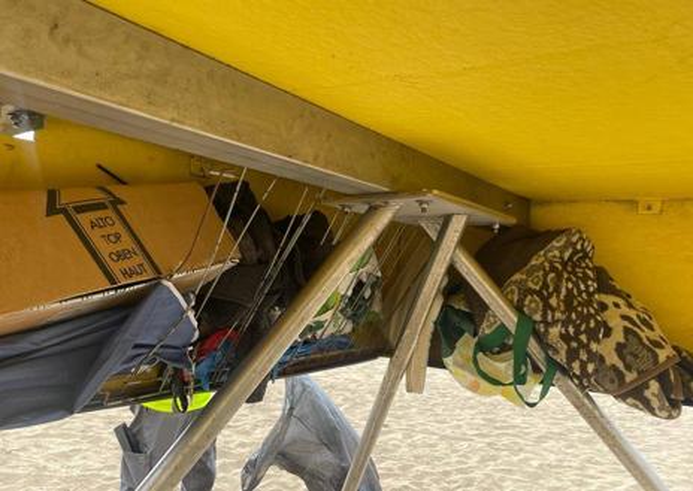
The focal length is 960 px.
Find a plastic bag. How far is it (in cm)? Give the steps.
Pixel: (309, 442)
Endpoints: (274, 427), (377, 472)
Apparent size = √((377 - 274)² + (472 - 427)²) = 112 px
Actual size ≈ 37.1 cm
Depth = focal length × actual size / apparent size = 960 × 37.1 / 112 = 318.0 cm
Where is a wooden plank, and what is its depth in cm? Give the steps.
Pixel: (423, 346)
Endpoints: (411, 393), (445, 276)
Apparent size = √((445 - 411)² + (393 - 276)²) = 122 px
Actual size ≈ 30.5 cm
Depth = focal length × actual size / apparent size = 960 × 30.5 / 122 = 240.0 cm
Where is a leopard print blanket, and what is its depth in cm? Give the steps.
Pixel: (596, 327)
Endpoints: (492, 239), (680, 409)
Apparent size = √((680 - 492)² + (409 - 239)²) = 253 px
Actual size ≈ 58.9 cm
Depth = focal length × actual size / apparent size = 960 × 58.9 / 253 = 223.5 cm
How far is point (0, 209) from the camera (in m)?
1.63
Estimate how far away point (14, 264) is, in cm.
161.3
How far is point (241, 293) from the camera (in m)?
1.91
